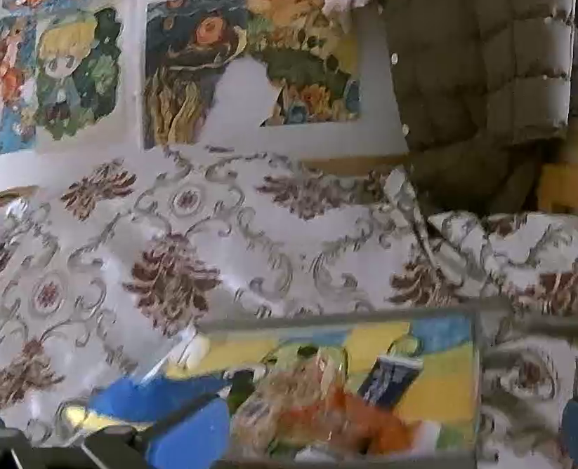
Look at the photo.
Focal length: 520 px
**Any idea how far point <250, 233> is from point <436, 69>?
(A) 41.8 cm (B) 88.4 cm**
A

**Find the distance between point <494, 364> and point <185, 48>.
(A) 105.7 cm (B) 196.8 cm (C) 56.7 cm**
A

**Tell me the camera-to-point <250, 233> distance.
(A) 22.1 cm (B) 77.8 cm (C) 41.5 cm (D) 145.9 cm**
B

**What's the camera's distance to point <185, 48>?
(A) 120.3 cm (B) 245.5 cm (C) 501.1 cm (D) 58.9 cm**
A

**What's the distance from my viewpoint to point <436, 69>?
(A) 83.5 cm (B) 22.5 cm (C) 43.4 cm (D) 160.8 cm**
A

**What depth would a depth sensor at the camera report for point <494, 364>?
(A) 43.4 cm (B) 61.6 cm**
A

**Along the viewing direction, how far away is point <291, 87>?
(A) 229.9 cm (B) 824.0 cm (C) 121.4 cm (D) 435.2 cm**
C

